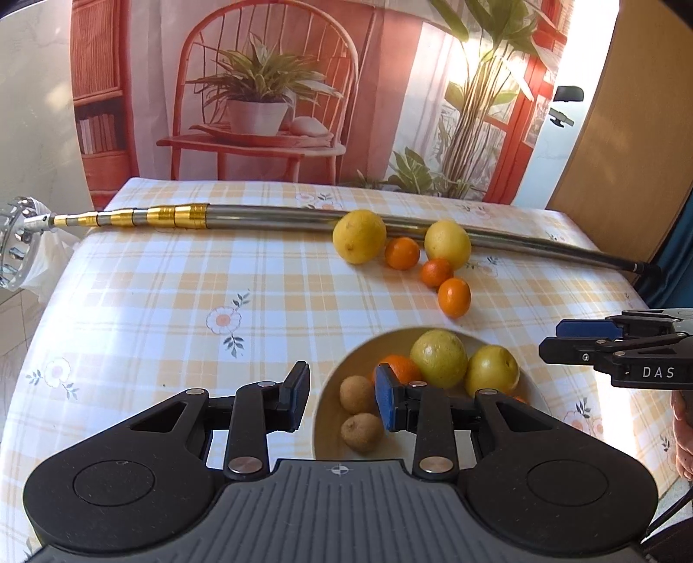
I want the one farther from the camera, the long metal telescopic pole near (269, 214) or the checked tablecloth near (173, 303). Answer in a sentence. Of the long metal telescopic pole near (269, 214) and the checked tablecloth near (173, 303), the more remote from the camera is the long metal telescopic pole.
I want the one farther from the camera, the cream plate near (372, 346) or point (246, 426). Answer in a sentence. Of the cream plate near (372, 346) and point (246, 426), the more remote from the camera is the cream plate near (372, 346).
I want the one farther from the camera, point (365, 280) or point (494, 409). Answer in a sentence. Of point (365, 280) and point (494, 409), the more remote from the camera is point (365, 280).
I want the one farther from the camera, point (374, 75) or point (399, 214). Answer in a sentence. Of point (374, 75) and point (399, 214), the more remote from the camera is point (374, 75).
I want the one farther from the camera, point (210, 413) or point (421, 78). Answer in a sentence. Of point (210, 413) and point (421, 78), the more remote from the camera is point (421, 78).
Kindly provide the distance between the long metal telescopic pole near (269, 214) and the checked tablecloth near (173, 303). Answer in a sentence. The 3D distance between the long metal telescopic pole near (269, 214) and the checked tablecloth near (173, 303) comes to 14.9 cm.
